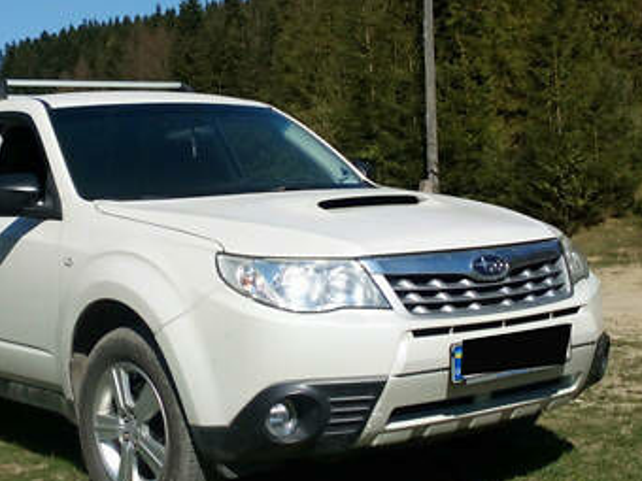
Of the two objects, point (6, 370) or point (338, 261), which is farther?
point (6, 370)

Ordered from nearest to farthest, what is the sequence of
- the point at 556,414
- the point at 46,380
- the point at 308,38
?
the point at 46,380
the point at 556,414
the point at 308,38

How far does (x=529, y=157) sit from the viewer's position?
24.2m

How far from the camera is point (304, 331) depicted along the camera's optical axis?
4196 mm

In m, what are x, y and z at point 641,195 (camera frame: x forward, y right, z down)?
(23.50, 6.49, -0.93)

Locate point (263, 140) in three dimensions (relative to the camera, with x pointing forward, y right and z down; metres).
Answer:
(6.14, -0.31, -0.54)

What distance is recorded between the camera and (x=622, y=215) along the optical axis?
76.1ft

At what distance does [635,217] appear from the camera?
2290 cm

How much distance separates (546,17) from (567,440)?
779 inches

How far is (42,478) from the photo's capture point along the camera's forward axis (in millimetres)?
5641

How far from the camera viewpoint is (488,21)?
2837 centimetres

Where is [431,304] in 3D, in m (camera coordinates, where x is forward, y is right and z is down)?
(4.39, 0.42, 0.25)

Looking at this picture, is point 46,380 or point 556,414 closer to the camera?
point 46,380

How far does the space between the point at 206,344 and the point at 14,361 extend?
1.67 meters

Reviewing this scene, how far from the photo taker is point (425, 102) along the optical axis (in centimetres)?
2856

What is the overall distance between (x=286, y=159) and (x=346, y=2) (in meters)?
36.5

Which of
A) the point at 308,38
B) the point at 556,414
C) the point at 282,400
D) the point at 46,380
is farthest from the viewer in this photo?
the point at 308,38

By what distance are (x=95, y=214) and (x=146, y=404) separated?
92 cm

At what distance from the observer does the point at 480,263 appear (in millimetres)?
4519

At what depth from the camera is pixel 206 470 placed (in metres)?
4.53

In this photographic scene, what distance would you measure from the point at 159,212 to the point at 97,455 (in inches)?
43.5

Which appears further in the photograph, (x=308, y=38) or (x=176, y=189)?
(x=308, y=38)

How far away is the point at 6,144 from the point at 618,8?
98.8 feet
